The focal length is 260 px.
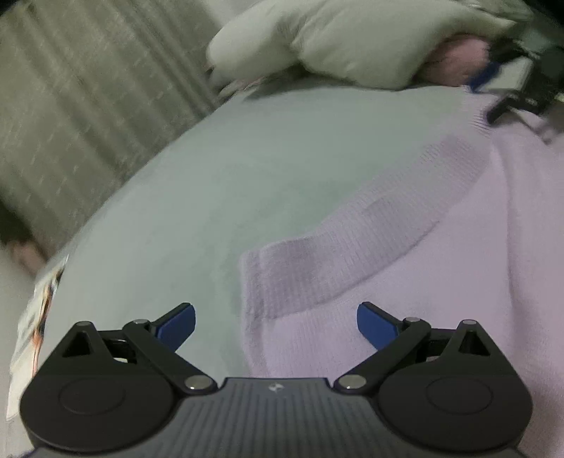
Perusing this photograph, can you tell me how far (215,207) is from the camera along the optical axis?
0.29m

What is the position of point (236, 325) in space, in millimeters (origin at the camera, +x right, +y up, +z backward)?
(-27, -53, -165)

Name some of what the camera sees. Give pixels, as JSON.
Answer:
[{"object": "lilac sweater", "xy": [458, 282]}]

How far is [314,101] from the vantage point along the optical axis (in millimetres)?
400

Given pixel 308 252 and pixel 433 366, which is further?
pixel 308 252

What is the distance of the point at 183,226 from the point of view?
0.30m

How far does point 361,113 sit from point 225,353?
31.1 cm

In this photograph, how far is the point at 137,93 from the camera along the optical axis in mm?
1203

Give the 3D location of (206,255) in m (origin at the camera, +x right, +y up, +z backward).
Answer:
(-0.065, -0.010, -0.237)

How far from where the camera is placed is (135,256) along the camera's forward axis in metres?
0.33

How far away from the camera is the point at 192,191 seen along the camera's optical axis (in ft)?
1.22

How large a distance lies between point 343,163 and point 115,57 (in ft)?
5.42

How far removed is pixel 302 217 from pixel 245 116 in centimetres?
44.7

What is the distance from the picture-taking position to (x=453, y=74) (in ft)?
0.93

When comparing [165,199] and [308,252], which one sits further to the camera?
[165,199]

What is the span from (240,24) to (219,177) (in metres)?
0.48

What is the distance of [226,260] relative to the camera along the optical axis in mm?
217

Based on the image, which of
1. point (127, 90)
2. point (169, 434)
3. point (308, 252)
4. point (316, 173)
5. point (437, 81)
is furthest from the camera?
point (127, 90)
